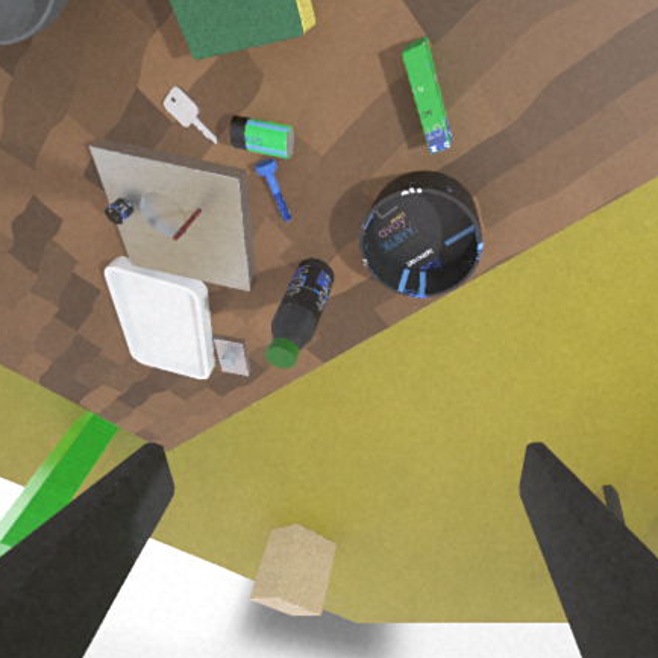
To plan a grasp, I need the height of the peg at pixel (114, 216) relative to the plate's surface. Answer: Approximately 2 cm.
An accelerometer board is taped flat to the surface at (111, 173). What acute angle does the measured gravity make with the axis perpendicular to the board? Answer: Approximately 0°.
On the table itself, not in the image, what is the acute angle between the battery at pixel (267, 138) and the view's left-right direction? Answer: Approximately 3°.
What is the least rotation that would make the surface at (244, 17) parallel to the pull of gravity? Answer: Approximately 90°.
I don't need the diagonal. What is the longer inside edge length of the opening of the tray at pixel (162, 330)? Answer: Approximately 17 cm.
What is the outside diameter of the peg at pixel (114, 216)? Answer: Approximately 2 cm.
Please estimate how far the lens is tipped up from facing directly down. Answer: Approximately 46°.
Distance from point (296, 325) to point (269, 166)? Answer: Approximately 15 cm.
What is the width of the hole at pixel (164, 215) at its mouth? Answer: Approximately 5 cm.
